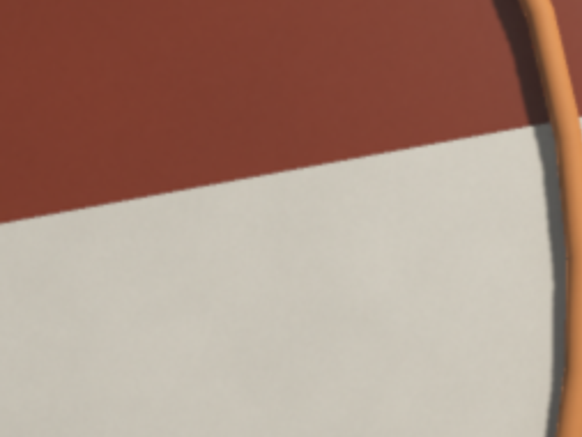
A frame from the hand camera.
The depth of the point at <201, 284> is 181 mm.
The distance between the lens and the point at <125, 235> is 186 mm.
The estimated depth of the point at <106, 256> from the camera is 187 mm.
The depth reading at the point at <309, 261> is 174 mm.
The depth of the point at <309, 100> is 175 mm.
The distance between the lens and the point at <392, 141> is 170 mm.
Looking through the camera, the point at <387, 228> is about 169 mm away.
